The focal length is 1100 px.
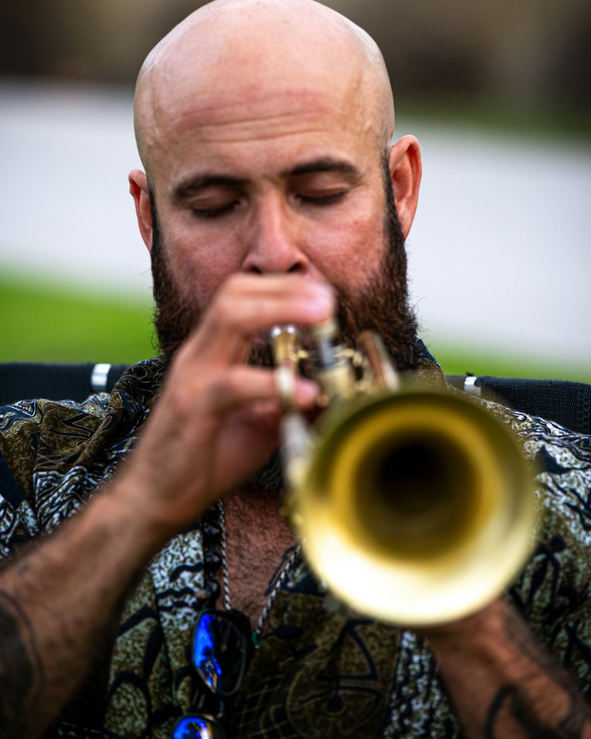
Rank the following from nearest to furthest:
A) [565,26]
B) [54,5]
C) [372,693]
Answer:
[372,693]
[565,26]
[54,5]

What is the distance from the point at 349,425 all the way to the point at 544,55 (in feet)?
45.3

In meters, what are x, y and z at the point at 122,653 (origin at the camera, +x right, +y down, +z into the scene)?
(-0.38, 0.63, 2.44)

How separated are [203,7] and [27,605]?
156 cm

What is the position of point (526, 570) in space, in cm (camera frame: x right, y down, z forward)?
(49, 43, 236)

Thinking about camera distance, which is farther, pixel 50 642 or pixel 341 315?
pixel 341 315

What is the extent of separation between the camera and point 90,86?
1885 centimetres

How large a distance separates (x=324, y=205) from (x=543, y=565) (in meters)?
0.94

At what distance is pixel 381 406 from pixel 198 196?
0.91 meters

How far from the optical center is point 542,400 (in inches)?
125

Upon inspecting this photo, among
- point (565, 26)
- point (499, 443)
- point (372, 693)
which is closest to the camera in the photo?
point (499, 443)

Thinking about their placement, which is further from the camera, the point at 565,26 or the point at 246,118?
the point at 565,26

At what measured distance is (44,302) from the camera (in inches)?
504

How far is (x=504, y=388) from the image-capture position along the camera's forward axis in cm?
320

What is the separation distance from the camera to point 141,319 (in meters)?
11.9

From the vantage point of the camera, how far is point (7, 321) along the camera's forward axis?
1219 cm

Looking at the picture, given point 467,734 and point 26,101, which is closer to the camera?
point 467,734

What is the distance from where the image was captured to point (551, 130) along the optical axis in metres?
15.0

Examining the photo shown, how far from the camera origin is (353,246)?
2546 mm

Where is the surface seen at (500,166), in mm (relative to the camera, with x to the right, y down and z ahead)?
(2682, -2659, 14392)

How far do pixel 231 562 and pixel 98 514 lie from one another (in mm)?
537

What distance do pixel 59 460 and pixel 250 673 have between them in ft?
2.39

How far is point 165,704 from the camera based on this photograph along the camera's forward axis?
7.92ft
